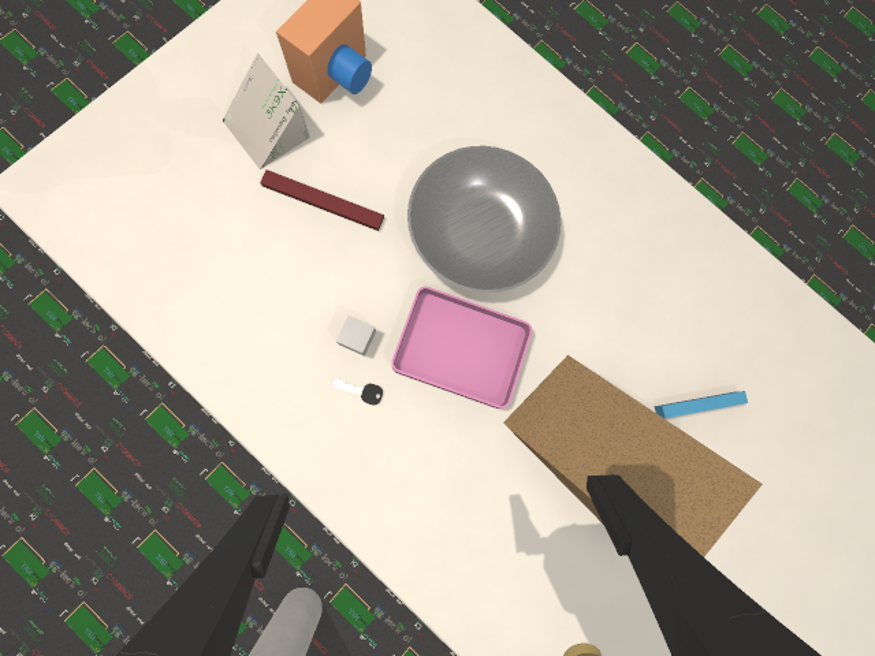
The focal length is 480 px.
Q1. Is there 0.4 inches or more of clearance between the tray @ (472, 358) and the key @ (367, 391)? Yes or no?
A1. yes

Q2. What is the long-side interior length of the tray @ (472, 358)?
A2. 4.5 inches

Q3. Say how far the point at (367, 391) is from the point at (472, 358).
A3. 4.3 inches

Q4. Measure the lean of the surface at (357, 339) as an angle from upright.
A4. 89°

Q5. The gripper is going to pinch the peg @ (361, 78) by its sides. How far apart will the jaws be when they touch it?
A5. 1.4 inches

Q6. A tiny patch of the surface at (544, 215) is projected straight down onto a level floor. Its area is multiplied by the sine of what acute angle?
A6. 40°

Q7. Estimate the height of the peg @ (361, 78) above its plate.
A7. 1.1 inches

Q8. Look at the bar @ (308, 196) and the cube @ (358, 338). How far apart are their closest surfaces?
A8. 3.8 inches

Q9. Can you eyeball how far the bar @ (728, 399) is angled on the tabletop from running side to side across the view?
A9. 10°

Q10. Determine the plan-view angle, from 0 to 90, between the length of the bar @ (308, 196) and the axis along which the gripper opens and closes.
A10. 24°

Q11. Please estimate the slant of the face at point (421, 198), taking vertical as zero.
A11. 38°

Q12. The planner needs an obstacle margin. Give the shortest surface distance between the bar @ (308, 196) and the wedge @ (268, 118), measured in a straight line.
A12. 0.3 inches

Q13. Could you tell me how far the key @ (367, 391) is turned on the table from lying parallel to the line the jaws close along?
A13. 21°

